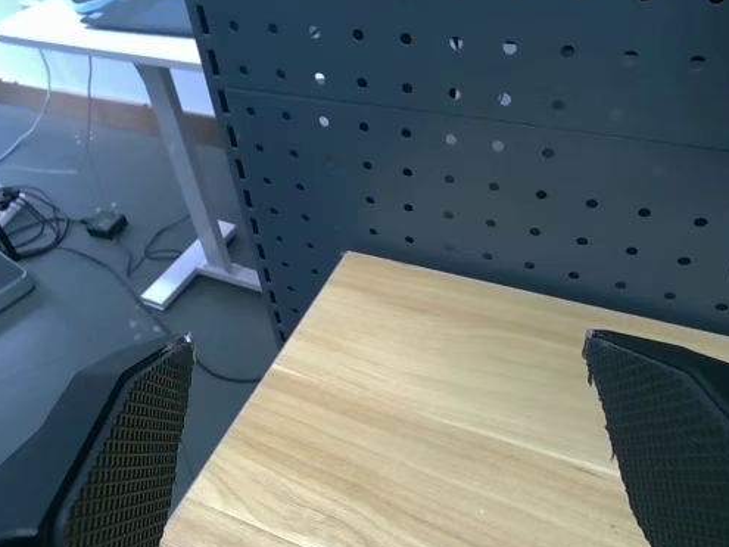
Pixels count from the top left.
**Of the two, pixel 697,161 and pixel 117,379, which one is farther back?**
Pixel 697,161.

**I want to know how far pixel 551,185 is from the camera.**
It's 12.9in away.

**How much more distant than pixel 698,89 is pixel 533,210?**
3.3in.

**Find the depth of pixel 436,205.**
Approximately 14.8in.

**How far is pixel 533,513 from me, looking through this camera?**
Depth: 10.9in.

